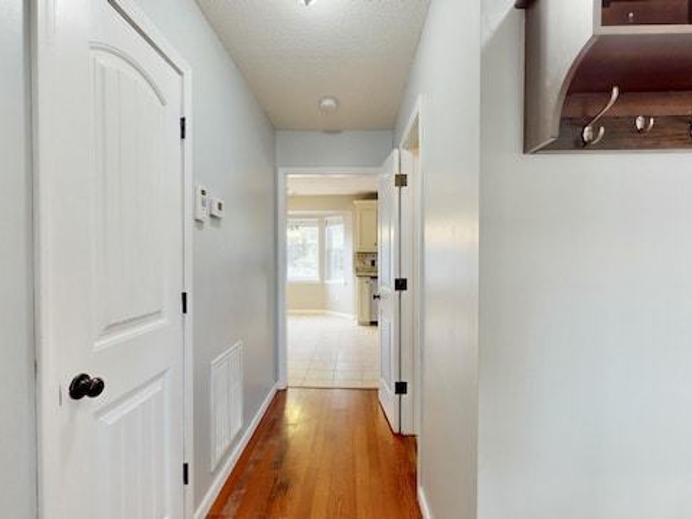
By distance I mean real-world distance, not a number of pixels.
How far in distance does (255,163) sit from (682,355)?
262cm

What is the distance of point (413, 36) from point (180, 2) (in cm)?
117

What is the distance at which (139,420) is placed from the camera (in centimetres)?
128

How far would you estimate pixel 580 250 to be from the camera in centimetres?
105

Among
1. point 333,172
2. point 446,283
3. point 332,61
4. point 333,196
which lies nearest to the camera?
point 446,283

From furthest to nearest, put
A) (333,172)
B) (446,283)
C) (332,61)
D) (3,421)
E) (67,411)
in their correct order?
(333,172) > (332,61) > (446,283) > (67,411) > (3,421)

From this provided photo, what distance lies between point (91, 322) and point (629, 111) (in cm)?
157

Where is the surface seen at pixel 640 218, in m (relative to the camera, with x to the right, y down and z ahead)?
(0.80, -0.11, 1.05)

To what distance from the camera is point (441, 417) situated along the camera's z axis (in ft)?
5.07

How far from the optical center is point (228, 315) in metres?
2.19

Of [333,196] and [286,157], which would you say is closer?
[286,157]

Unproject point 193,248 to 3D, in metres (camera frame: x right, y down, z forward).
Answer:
(-0.69, -0.05, 1.71)

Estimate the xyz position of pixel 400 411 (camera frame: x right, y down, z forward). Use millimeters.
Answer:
(384, 1086, 2708)

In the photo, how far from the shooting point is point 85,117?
40.3 inches

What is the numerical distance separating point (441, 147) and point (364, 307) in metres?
5.55

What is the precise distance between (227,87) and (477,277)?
188cm

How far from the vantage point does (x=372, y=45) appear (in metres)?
2.15

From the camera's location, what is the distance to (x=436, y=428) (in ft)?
5.39

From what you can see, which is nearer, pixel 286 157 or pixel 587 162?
pixel 587 162

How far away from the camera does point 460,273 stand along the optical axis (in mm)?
1252

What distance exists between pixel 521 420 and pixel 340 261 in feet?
22.5

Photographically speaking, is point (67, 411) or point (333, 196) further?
point (333, 196)

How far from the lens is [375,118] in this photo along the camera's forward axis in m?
3.26
